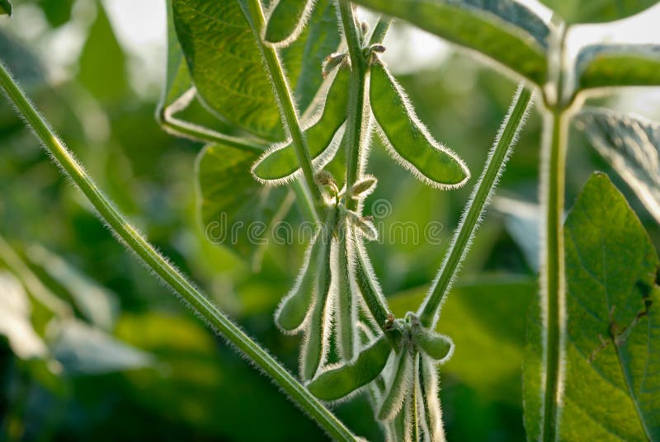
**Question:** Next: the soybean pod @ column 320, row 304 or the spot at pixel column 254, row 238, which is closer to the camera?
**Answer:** the soybean pod @ column 320, row 304

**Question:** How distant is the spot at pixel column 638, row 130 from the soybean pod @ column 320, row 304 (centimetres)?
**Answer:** 9.5 cm

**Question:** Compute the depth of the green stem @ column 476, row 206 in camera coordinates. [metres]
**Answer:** 0.290 m

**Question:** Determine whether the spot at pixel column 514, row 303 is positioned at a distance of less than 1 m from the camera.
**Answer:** yes

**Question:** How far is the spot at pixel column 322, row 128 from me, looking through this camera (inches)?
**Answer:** 11.7 in

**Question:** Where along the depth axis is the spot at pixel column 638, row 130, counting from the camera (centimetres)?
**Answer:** 30.4 cm

